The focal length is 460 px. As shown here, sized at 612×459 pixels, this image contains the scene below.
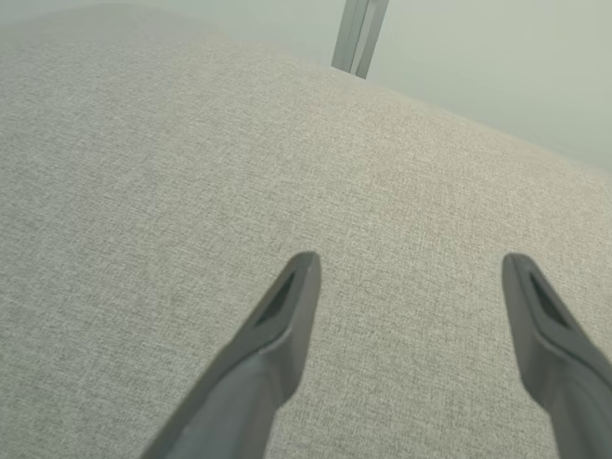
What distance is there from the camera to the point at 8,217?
24.3 centimetres

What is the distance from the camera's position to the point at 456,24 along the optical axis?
685 mm

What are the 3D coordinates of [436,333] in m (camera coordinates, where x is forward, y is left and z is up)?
(0.223, -0.066, -0.053)

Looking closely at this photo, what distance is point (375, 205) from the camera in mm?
286

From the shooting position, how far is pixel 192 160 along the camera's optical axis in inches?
11.38

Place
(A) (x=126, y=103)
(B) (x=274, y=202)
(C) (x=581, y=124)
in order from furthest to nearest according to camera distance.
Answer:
(C) (x=581, y=124) > (A) (x=126, y=103) > (B) (x=274, y=202)

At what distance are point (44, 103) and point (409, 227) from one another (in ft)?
0.78

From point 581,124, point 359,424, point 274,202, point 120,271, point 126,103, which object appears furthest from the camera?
point 581,124

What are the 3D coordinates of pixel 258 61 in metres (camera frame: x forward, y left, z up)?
(0.423, 0.040, 0.149)

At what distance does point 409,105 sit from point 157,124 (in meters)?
0.23

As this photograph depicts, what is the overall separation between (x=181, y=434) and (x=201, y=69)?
1.186 feet

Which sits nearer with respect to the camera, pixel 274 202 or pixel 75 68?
pixel 274 202

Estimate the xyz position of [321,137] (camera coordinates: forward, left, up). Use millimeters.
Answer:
(337, -12, 67)

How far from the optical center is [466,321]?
231 millimetres

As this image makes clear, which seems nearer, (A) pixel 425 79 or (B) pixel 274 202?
(B) pixel 274 202

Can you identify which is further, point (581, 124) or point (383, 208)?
point (581, 124)

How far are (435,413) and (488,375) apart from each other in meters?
0.04

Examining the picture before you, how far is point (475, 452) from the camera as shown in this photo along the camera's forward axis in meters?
0.19

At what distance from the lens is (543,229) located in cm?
30.3

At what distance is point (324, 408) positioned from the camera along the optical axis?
195 mm

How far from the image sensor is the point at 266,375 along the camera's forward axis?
80 mm

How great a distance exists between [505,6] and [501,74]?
0.10 m

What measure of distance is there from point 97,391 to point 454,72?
69.5cm
